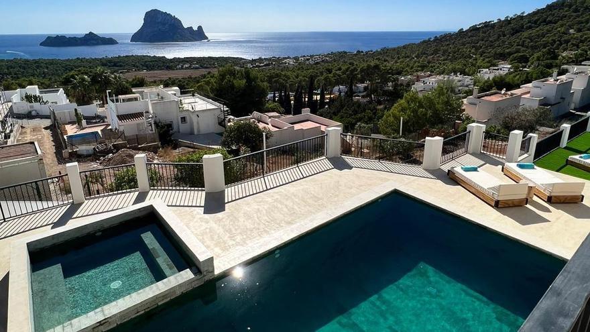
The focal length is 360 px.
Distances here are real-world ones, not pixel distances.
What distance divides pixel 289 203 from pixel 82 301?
4.62 meters

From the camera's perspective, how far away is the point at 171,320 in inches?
225

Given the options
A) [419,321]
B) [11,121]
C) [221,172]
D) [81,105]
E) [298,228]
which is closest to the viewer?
[419,321]

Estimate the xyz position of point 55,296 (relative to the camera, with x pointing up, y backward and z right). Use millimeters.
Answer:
(-2213, -6090, -4058)

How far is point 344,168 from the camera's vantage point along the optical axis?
1095 centimetres

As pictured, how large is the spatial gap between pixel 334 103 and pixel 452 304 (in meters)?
44.5

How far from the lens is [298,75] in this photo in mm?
60844

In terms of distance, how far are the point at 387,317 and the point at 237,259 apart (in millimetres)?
2841

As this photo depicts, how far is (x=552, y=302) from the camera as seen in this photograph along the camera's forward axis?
1.20 metres

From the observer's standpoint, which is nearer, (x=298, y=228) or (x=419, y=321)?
(x=419, y=321)

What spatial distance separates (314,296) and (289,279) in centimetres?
60

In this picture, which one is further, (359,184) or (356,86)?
(356,86)

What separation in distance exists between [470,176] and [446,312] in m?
4.74

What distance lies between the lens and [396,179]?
403 inches

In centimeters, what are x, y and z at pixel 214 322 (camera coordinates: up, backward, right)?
(-250, -574, -128)

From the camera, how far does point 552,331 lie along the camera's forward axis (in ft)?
3.51

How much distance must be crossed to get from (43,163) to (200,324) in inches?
404

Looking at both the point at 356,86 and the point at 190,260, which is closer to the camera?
the point at 190,260

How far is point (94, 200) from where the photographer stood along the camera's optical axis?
8.99 meters

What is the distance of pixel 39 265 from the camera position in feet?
22.5

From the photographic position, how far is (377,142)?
1388 centimetres

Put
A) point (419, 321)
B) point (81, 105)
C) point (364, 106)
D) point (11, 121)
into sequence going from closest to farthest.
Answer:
point (419, 321)
point (11, 121)
point (81, 105)
point (364, 106)

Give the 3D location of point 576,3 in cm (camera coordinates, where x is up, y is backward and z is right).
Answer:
(3394, -7525, 5898)
